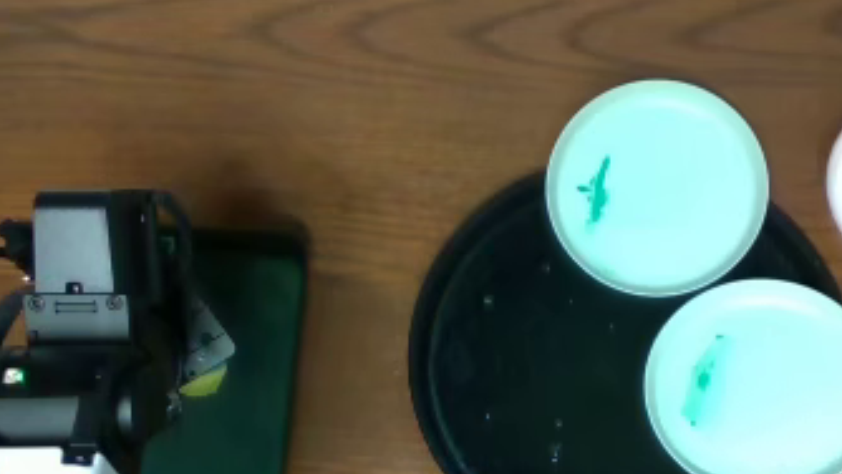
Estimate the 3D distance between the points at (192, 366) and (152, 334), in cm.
7.7
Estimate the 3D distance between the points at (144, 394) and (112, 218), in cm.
9.1
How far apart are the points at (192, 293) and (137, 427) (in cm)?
17.3
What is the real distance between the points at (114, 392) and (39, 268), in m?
0.085
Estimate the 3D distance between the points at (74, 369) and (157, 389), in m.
0.052
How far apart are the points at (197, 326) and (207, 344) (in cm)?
1.2
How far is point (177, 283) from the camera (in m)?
0.680
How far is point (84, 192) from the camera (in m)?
0.550
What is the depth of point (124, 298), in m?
0.554
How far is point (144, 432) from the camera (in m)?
0.535
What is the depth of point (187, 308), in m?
0.683
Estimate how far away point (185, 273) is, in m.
0.679
